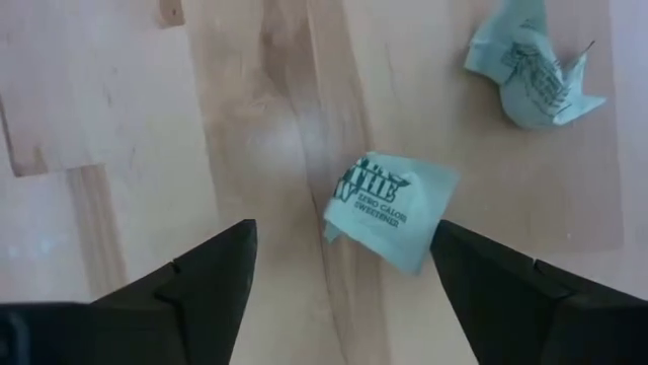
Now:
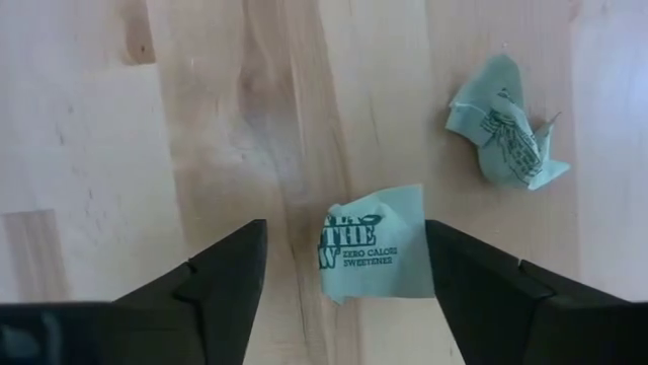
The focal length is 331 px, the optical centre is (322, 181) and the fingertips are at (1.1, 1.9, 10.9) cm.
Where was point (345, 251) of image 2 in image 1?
[362, 194]
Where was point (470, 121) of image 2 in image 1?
[490, 58]
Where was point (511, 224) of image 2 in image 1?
[539, 164]
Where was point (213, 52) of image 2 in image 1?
[235, 11]
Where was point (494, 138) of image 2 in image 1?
[516, 72]
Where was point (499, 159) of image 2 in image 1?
[522, 94]
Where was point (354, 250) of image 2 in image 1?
[370, 197]
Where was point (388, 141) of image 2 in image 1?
[406, 87]
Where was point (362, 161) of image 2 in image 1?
[381, 109]
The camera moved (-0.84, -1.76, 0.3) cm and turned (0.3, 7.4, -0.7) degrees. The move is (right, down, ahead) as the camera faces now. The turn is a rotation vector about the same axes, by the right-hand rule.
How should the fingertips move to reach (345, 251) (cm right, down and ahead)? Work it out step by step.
In image 1: (362, 194)
Lens distortion: small
Without the rotation = (362, 194) rotated by (-0.3, -7.4, 0.7) degrees = (319, 196)
Disparity in y = 196 - 251 = -55 px
Pixels from centre = 196 - 181 = 15 px
Depth = (focal length · move down - pixels from centre · move ahead) / disparity = (331 · (-1.76) - 15 · 0.3) / (-55) = (-582.56 - 4.5) / (-55) = -587.06 / (-55) = 10.7 cm
Right of the camera = (x - centre x) · depth / focal length = (345 - 322) · 10.7 / 331 = 0.7 cm
Down from the camera = (y - centre y) · depth / focal length = (251 - 181) · 10.7 / 331 = 2.3 cm
From the fingertips = (right, down, depth) - fingertips = (0.7, 2.3, 10.7) - (1.1, 1.9, 10.9) = (-0.4, 0.4, -0.2) cm
Between the fingers? yes
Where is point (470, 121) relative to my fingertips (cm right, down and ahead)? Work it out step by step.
In image 1: (490, 58)
Lens distortion: small
Without the rotation = (490, 58) rotated by (-0.3, -7.4, 0.7) degrees = (440, 68)
Disparity in y = 68 - 121 = -53 px
Pixels from centre = 68 - 181 = -113 px
Depth = (focal length · move down - pixels from centre · move ahead) / disparity = (331 · (-1.76) - (-113) · 0.3) / (-53) = (-582.56 - (-33.9)) / (-53) = -548.66 / (-53) = 10.4 cm
Right of the camera = (x - centre x) · depth / focal length = (470 - 322) · 10.4 / 331 = 4.7 cm
Down from the camera = (y - centre y) · depth / focal length = (121 - 181) · 10.4 / 331 = -1.9 cm
From the fingertips = (right, down, depth) - fingertips = (4.7, -1.9, 10.4) - (1.1, 1.9, 10.9) = (3.6, -3.8, -0.5) cm
Between the fingers? no
